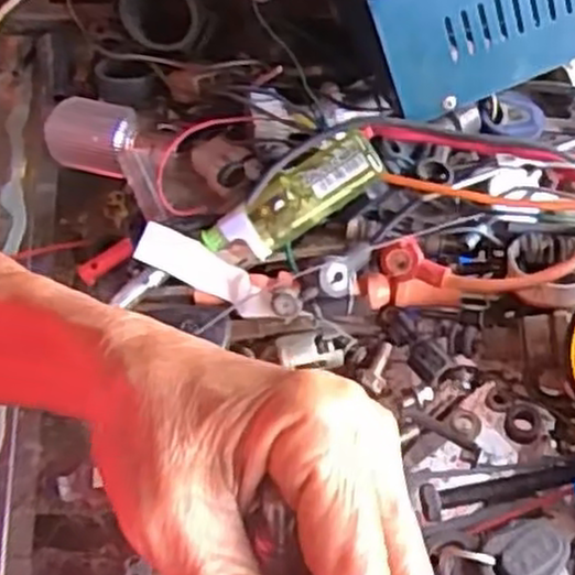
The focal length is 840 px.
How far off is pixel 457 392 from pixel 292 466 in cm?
14.3

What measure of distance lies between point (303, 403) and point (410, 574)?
0.051 metres

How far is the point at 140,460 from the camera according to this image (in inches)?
8.82

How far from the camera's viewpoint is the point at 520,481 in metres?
0.313

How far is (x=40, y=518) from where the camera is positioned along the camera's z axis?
0.331 metres

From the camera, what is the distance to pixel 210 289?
1.174 ft

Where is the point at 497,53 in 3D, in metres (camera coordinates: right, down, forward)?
(0.091, -0.101, 0.356)

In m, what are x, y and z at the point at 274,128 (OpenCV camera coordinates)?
(-0.005, -0.072, 0.380)

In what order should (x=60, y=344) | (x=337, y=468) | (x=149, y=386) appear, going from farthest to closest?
1. (x=60, y=344)
2. (x=149, y=386)
3. (x=337, y=468)

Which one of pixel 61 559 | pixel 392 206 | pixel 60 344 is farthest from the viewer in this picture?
pixel 392 206

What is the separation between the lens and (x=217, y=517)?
21.7cm

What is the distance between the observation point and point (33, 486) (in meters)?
0.338

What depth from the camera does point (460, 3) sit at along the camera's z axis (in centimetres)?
34.0

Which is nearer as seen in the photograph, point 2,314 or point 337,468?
point 337,468

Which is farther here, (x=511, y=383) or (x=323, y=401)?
(x=511, y=383)

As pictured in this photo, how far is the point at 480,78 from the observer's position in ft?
1.179

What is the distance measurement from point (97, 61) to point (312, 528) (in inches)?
12.32

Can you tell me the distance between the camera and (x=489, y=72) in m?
0.359

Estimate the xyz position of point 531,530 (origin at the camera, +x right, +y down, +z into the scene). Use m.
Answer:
(0.085, 0.084, 0.292)

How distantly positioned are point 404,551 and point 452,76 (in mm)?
217

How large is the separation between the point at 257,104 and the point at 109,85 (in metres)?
0.093

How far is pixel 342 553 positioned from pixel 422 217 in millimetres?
200

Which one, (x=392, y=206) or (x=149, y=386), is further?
(x=392, y=206)
